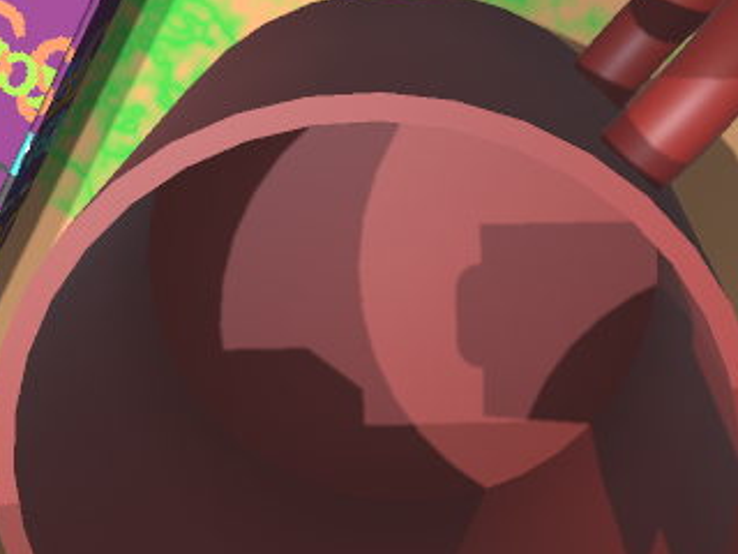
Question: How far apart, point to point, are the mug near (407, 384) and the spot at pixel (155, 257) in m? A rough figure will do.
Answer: 0.05

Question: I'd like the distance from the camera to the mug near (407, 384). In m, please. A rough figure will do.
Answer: 0.26

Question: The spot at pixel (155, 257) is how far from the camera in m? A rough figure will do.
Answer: 0.26

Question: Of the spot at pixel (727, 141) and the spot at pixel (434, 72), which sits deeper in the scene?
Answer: spot at pixel (727, 141)

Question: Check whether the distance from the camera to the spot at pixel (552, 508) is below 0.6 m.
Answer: Yes

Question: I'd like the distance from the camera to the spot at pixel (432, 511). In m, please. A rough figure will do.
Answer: 0.26

